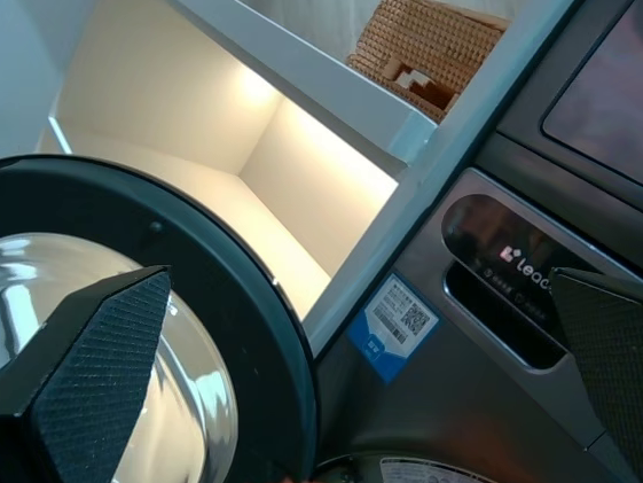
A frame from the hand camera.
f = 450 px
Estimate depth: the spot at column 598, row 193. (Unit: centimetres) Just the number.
30.5
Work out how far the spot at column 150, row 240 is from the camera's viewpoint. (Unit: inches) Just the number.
12.8
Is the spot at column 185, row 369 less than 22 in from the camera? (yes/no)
yes
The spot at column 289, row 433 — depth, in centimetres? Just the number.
35.4
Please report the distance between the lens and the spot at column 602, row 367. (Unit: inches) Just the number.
3.6
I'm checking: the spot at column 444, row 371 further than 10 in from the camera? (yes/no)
yes
